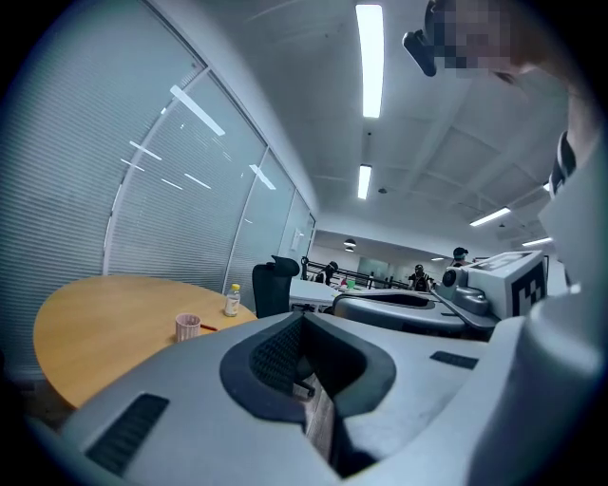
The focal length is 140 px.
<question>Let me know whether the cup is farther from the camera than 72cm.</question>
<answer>No</answer>
